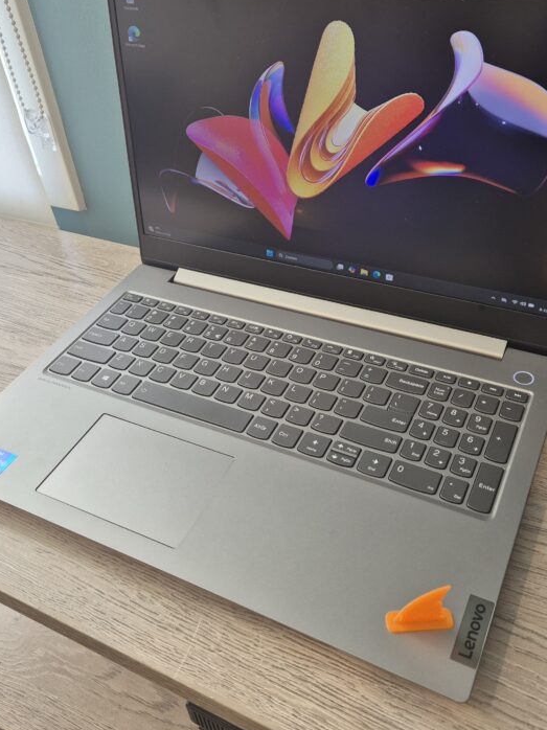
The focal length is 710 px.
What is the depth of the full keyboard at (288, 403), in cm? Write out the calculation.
Edge pixels: (93, 322), (511, 458)
Real span ≈ 30.4 cm
Span in pixels = √((511 - 93)² + (458 - 322)²) = 440 px
Depth = focal length × real span / span in pixels = 710 × 30.4 / 440 = 49.1 cm
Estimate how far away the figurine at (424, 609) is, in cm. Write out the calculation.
Edge pixels: (384, 621), (452, 614)
Real span ≈ 3.3 cm
Span in pixels = √((452 - 384)² + (621 - 614)²) = 68 px
Depth = focal length × real span / span in pixels = 710 × 3.3 / 68 = 34.5 cm
